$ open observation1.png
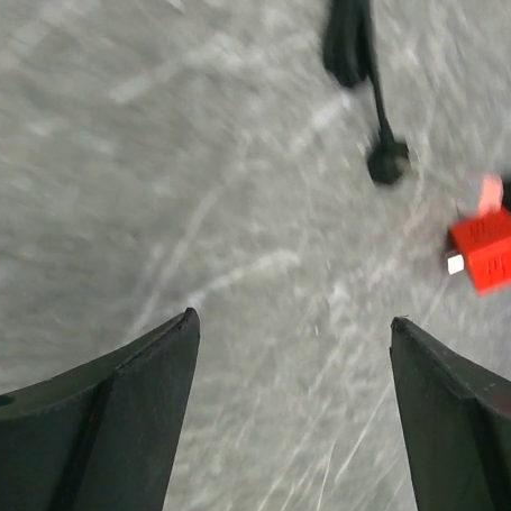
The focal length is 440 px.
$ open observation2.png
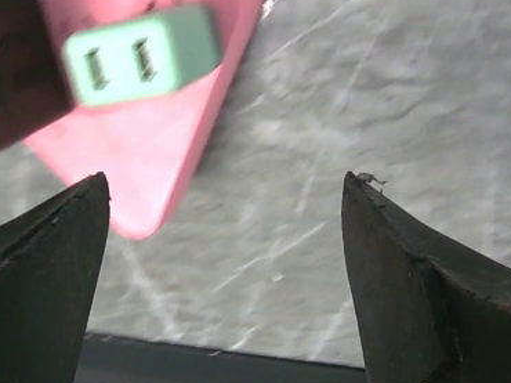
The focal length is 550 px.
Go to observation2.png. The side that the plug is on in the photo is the left.
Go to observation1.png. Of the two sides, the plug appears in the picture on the right.
